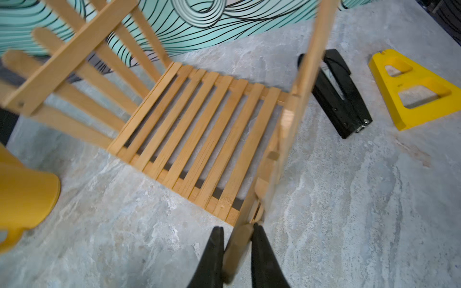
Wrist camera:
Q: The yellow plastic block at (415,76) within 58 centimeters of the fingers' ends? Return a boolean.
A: true
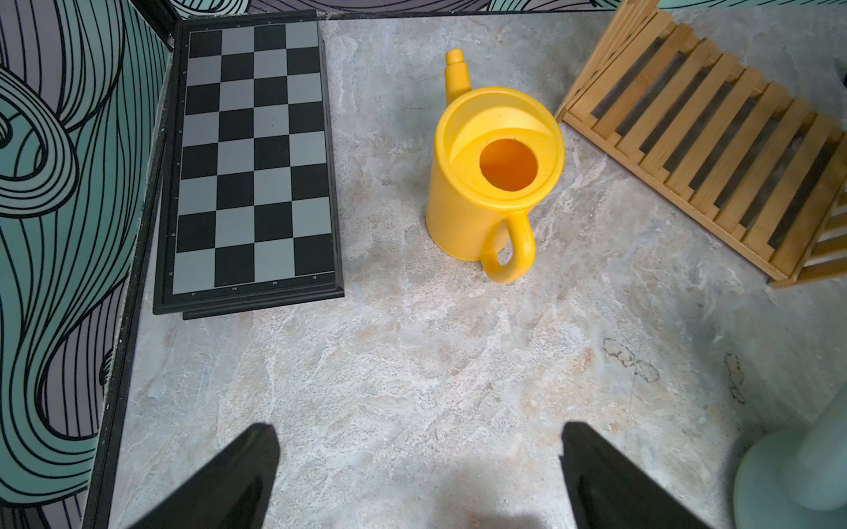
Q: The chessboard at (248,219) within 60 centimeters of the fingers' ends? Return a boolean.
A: true
